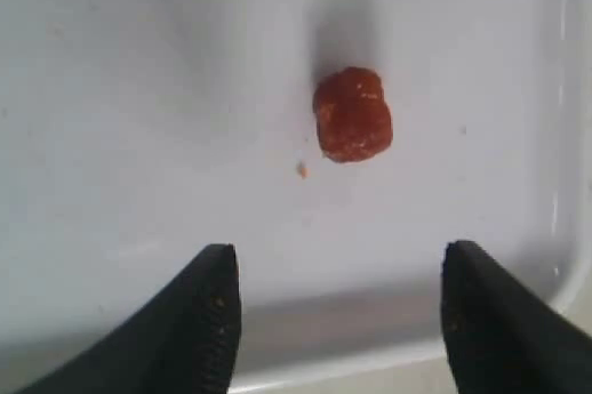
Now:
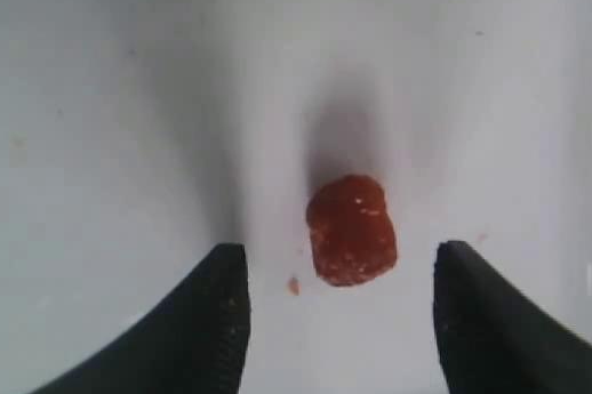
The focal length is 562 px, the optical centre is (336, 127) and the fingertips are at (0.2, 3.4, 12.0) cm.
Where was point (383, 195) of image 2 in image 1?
[380, 83]
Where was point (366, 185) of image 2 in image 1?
[365, 75]
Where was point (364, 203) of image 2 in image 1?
[364, 89]
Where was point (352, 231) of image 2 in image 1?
[354, 111]
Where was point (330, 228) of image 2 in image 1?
[336, 108]
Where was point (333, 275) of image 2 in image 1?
[338, 150]
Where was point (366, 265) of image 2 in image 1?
[367, 142]
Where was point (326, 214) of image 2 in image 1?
[331, 96]
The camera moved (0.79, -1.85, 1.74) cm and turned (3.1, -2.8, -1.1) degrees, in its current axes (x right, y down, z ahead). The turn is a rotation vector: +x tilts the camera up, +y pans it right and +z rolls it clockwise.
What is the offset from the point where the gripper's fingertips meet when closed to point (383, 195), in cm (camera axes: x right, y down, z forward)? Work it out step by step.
Same point in image 1: (380, 83)
Lens distortion: small
Without the rotation = (380, 83) rotated by (-3.1, 2.8, 1.1) degrees = (408, 114)
Parallax in y = 114 - 195 = -81 px
Pixels from centre = 114 - 127 = -13 px
Depth = (focal length × move down - pixels from centre × move ahead) / parallax = (562 × (-1.85) - (-13) × 1.74) / (-81) = (-1039.7 - (-22.62)) / (-81) = -1017.08 / (-81) = 12.6 cm
Right of the camera = (x - centre x) × depth / focal length = (383 - 336) × 12.6 / 562 = 1.1 cm
Down from the camera = (y - centre y) × depth / focal length = (195 - 127) × 12.6 / 562 = 1.5 cm
Offset = (right, down, depth) - fingertips = (1.1, 1.5, 12.6) - (0.2, 3.4, 12.0) = (0.9, -1.9, 0.6) cm
Would the fingertips close on that exact spot? maybe
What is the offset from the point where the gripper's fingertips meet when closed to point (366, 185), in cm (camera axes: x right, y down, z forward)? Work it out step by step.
Same point in image 1: (365, 75)
Lens distortion: small
Without the rotation = (365, 75) rotated by (-3.1, 2.8, 1.1) degrees = (393, 106)
Parallax in y = 106 - 185 = -79 px
Pixels from centre = 106 - 127 = -21 px
Depth = (focal length × move down - pixels from centre × move ahead) / parallax = (562 × (-1.85) - (-21) × 1.74) / (-79) = (-1039.7 - (-36.54)) / (-79) = -1003.16 / (-79) = 12.7 cm
Right of the camera = (x - centre x) × depth / focal length = (366 - 336) × 12.7 / 562 = 0.7 cm
Down from the camera = (y - centre y) × depth / focal length = (185 - 127) × 12.7 / 562 = 1.3 cm
Offset = (right, down, depth) - fingertips = (0.7, 1.3, 12.7) - (0.2, 3.4, 12.0) = (0.5, -2.1, 0.7) cm
Would the fingertips close on that exact spot? maybe
